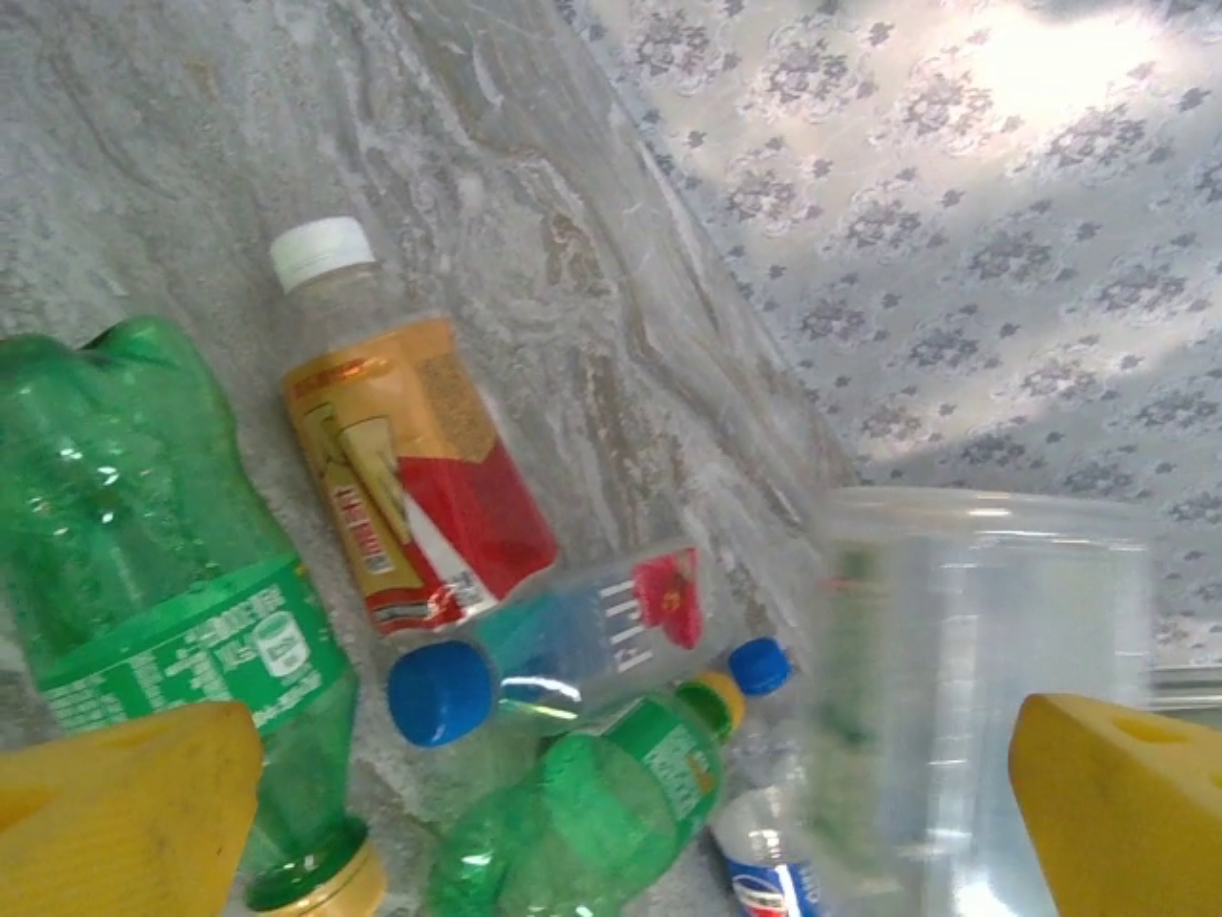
Prompt: the blue cap at [440, 688] or the green bottle at [163, 593] nearer to camera
Response: green bottle

Prompt: In the real world, how wide is the blue cap at [440, 688], in centimeters?
Response: 3.3

